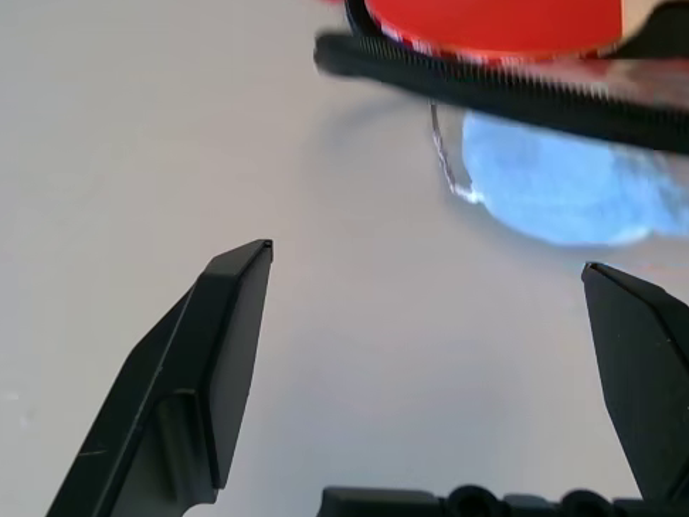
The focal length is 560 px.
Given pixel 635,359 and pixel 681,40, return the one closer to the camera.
pixel 635,359
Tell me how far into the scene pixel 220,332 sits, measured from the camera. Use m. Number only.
0.090
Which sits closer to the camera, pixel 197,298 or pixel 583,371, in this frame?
pixel 197,298
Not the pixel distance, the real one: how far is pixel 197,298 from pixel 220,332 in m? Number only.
0.010
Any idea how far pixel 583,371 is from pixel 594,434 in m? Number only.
0.024
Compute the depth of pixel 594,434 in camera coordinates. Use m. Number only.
0.210
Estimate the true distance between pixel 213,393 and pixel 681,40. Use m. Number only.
0.303
